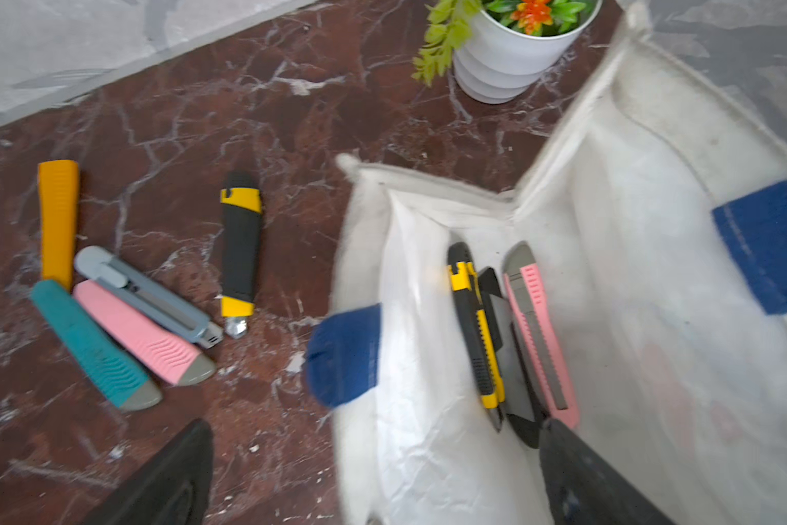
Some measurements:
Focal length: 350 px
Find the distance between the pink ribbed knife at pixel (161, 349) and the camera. Roughly 32.3 cm.
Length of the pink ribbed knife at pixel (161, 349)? Roughly 15.6 cm.
